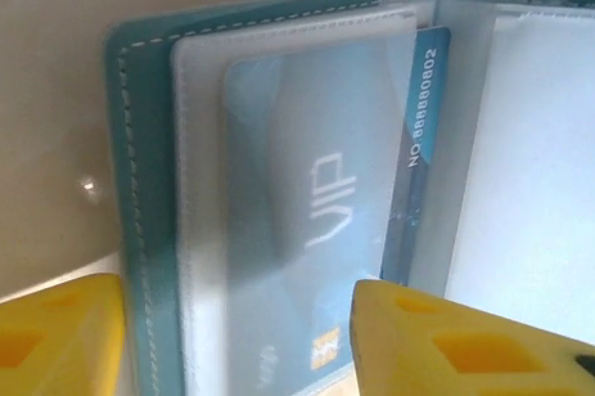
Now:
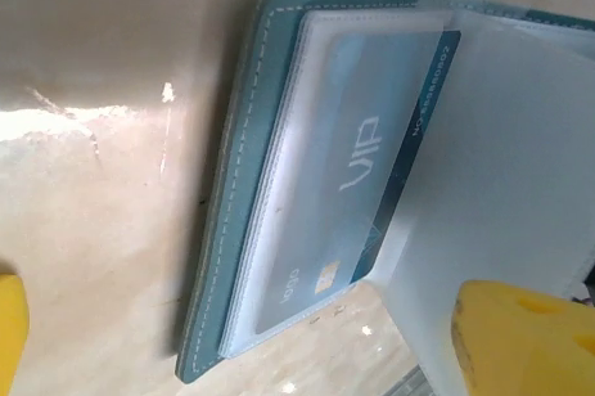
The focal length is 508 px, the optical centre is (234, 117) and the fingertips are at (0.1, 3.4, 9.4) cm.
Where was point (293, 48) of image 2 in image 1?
[169, 88]
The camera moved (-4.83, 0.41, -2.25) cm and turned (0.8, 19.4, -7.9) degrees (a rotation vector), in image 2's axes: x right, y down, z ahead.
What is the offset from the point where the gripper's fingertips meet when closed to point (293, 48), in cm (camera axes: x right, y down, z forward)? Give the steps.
Match in image 1: (169, 88)
Lens distortion: small
With the camera's turn undone = (169, 88) rotated by (-0.8, -19.4, 7.9) degrees = (-16, 70)
Disparity in x = -16 − 293 = -309 px
Pixels from centre = -16 − 234 = -250 px
Depth = (focal length × move right − pixels from centre × move ahead) ÷ disparity = (508 × (-4.83) − (-250) × (-2.25)) ÷ (-309) = (-2453.64 − 562.5) ÷ (-309) = -3016.14 ÷ (-309) = 9.8 cm
Right of the camera = (x − centre x) × depth ÷ focal length = (293 − 234) × 9.8 ÷ 508 = 1.1 cm
Down from the camera = (y − centre y) × depth ÷ focal length = (48 − 117) × 9.8 ÷ 508 = -1.3 cm
From the fingertips = (right, down, depth) − fingertips = (1.1, -1.3, 9.8) − (0.1, 3.4, 9.4) = (1.0, -4.7, 0.4) cm
Between the fingers? no
